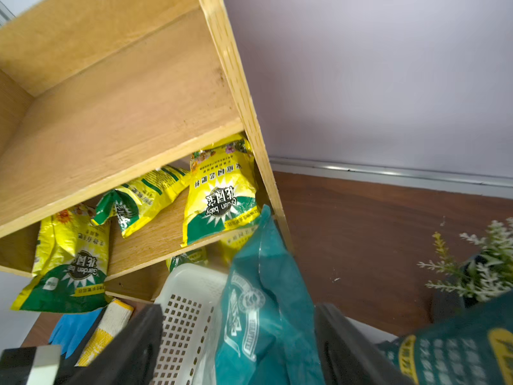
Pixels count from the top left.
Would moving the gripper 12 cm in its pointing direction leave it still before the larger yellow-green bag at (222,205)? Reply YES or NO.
YES
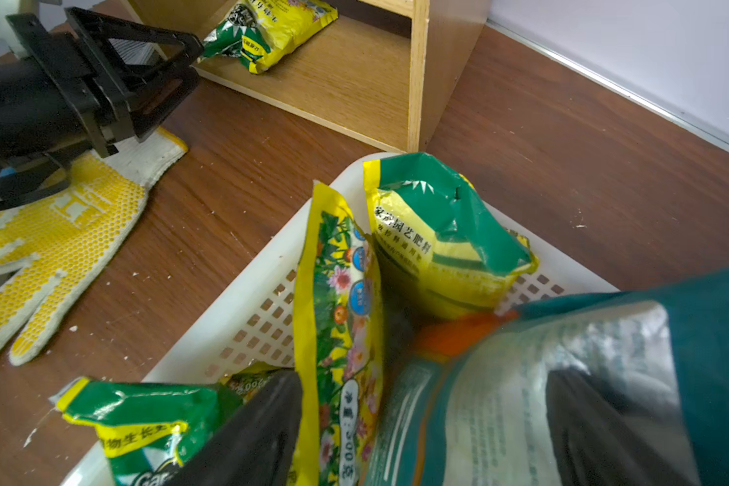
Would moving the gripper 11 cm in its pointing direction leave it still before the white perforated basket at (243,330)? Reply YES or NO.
NO
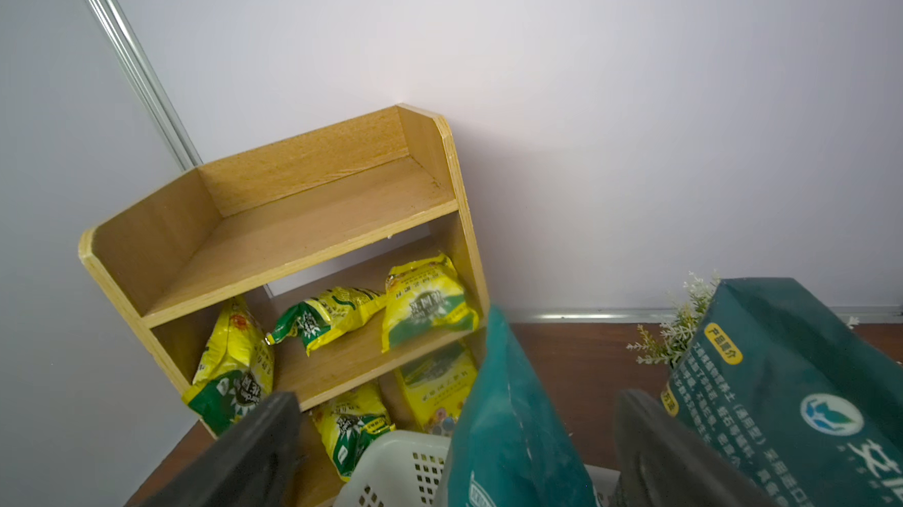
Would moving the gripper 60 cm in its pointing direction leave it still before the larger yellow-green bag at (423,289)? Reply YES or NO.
NO
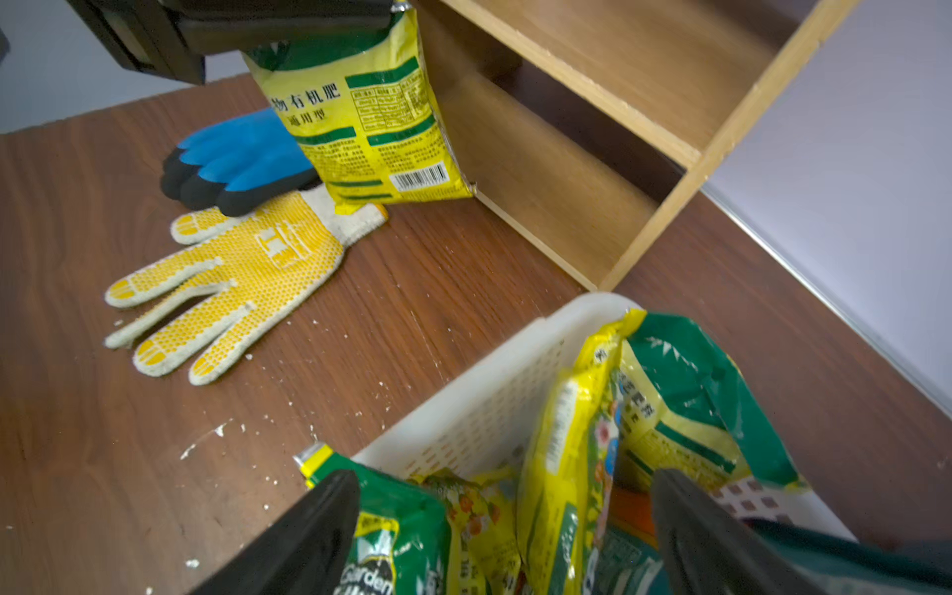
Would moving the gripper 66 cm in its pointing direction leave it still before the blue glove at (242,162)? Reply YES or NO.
NO
